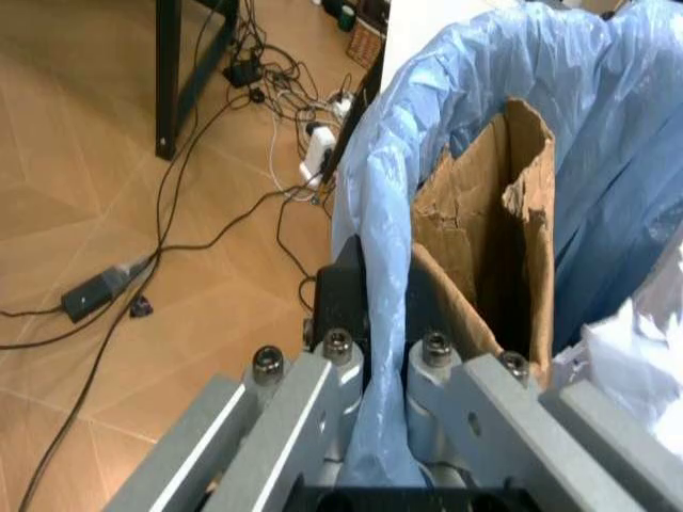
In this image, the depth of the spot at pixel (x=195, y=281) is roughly 39.0 inches.
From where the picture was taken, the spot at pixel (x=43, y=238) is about 34.9 inches away.
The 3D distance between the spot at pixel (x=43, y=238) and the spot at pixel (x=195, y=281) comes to 15.0 inches.
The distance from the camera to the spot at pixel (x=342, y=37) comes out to 84.8 inches.
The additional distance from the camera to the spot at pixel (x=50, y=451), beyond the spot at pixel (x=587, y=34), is 21.9 inches.
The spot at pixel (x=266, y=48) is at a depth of 68.2 inches.
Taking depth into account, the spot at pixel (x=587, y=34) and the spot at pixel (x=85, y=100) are 56.6 inches apart.
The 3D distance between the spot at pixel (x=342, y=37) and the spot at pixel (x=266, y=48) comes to 24.5 inches.
